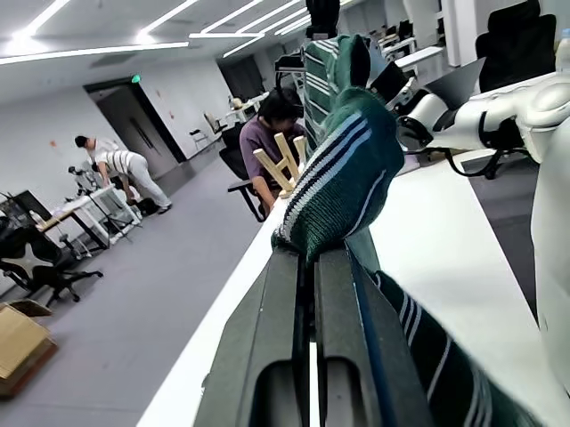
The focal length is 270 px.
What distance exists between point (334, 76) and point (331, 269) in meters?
0.121

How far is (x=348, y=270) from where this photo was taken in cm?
6.8

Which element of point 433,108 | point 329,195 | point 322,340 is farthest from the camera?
point 433,108

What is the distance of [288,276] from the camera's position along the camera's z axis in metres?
0.069

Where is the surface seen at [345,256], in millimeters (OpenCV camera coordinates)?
(14, 7, 72)

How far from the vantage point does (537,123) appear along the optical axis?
26.6 cm

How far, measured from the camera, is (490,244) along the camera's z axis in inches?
20.58

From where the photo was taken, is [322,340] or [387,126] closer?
[322,340]

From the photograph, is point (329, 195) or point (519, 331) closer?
point (329, 195)

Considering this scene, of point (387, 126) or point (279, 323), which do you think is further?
point (387, 126)

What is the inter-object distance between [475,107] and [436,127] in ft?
0.153

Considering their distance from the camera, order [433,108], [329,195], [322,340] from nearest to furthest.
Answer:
[322,340]
[329,195]
[433,108]

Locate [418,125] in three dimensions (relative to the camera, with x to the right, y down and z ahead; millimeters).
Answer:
(169, -139, 365)

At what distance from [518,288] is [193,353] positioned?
61.6 cm

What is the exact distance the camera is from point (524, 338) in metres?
0.359

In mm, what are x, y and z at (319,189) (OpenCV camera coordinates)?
(8, -12, 82)

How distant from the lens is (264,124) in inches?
52.57

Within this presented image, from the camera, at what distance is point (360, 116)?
0.096 meters

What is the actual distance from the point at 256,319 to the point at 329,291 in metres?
0.018

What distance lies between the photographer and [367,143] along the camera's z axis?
9.3 centimetres

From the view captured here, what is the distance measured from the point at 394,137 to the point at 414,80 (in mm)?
361

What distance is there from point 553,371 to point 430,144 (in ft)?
1.039

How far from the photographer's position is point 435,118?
368mm
